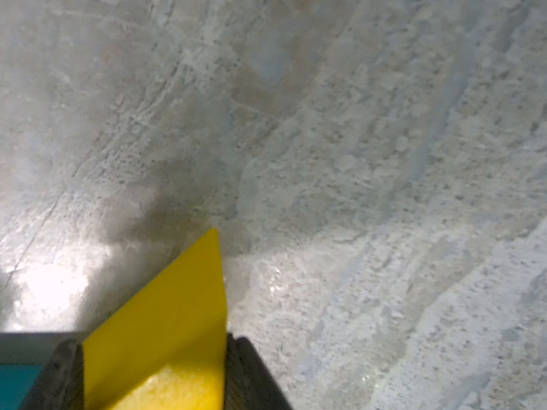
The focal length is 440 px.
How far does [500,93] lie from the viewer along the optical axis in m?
0.11

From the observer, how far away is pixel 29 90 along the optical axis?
0.273ft

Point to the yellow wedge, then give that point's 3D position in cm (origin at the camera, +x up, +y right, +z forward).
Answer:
[158,371], at (-3.0, -2.2, 8.7)

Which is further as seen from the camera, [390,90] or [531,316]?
[531,316]

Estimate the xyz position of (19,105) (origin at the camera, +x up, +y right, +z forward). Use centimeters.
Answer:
(2.0, -5.4, 8.4)

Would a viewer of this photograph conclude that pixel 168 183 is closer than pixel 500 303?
Yes

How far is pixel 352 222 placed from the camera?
4.54 inches

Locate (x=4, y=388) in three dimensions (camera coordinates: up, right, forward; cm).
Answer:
(-4.5, -6.8, 10.5)

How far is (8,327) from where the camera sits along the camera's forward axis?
0.11 metres

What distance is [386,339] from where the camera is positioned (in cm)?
13.2

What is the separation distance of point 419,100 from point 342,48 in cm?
2.0

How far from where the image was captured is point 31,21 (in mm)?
78

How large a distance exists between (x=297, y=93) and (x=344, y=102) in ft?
0.03

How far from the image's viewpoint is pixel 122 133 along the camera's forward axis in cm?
9.3

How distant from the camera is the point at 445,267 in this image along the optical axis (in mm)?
126

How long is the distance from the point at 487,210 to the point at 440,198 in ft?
0.04

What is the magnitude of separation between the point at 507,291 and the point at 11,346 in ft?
0.41
